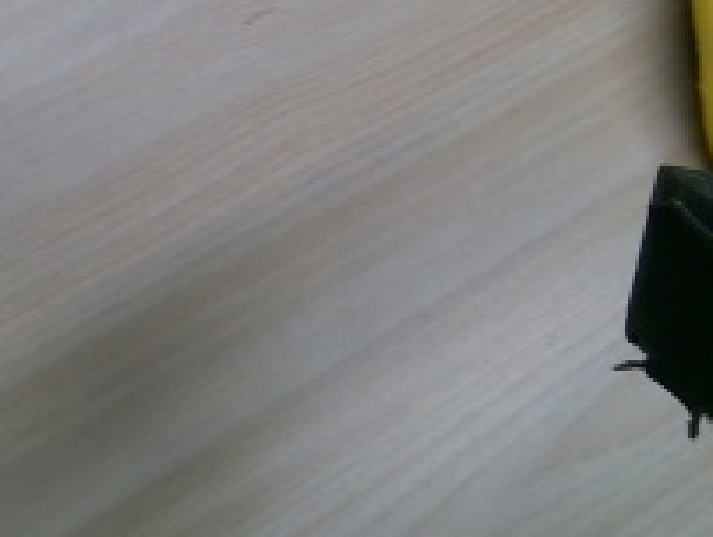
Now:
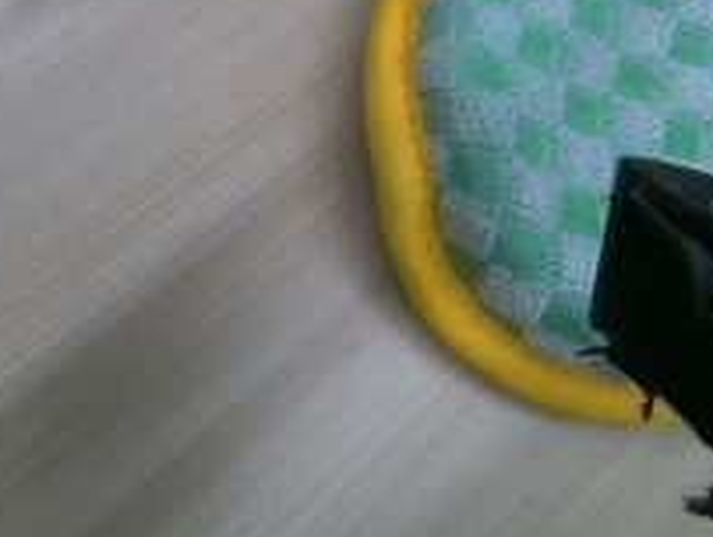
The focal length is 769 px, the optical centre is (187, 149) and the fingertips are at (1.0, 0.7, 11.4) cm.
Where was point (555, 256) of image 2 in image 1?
out of view
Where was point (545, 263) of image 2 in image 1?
out of view
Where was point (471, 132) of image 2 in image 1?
out of view
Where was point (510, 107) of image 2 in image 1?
out of view
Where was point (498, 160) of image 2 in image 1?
out of view
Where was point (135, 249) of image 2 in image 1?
[467, 82]
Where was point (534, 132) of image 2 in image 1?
out of view
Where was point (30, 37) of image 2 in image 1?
out of view
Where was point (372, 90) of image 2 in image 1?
out of view
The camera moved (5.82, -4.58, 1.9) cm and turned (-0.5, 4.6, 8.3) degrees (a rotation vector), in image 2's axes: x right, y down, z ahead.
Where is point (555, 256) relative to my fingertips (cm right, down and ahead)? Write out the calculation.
In image 1: out of view, so can't triangulate
Depth by eye ≈ 14.6 cm
Right of the camera = (x − centre x) × depth ÷ focal length = (555 − 187) × 14.6 ÷ 769 = 7.0 cm
Down from the camera = (y − centre y) × depth ÷ focal length = (256 − 149) × 14.6 ÷ 769 = 2.0 cm
Offset = (right, down, depth) − fingertips = (7.0, 2.0, 14.6) − (1.0, 0.7, 11.4) = (6.0, 1.3, 3.2) cm
Is that point where the fingertips would close? no
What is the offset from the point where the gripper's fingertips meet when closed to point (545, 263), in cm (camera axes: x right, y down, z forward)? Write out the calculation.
In image 1: out of view, so can't triangulate
Depth by eye ≈ 14.6 cm
Right of the camera = (x − centre x) × depth ÷ focal length = (545 − 187) × 14.6 ÷ 769 = 6.8 cm
Down from the camera = (y − centre y) × depth ÷ focal length = (263 − 149) × 14.6 ÷ 769 = 2.2 cm
Offset = (right, down, depth) − fingertips = (6.8, 2.2, 14.6) − (1.0, 0.7, 11.4) = (5.8, 1.5, 3.2) cm
Is that point where the fingertips would close? no
